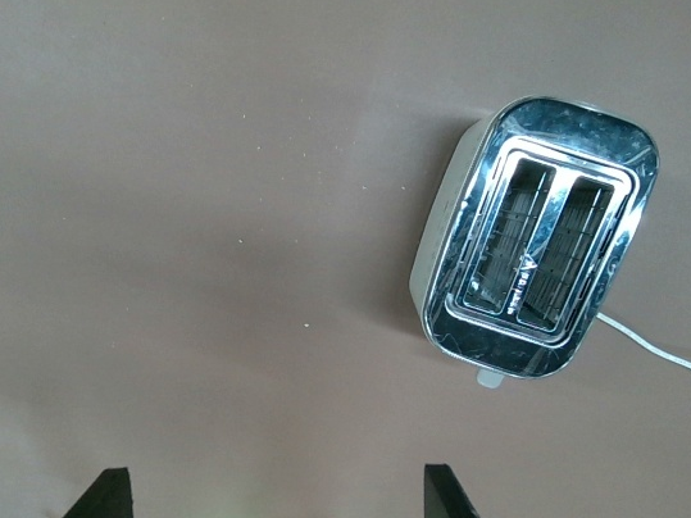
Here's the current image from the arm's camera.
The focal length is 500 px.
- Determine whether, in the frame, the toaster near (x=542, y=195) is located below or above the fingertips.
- In the frame, the toaster near (x=542, y=195) is above the fingertips.
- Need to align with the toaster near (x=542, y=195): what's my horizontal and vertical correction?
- 22.0 cm to the right and 11.5 cm up, roughly.
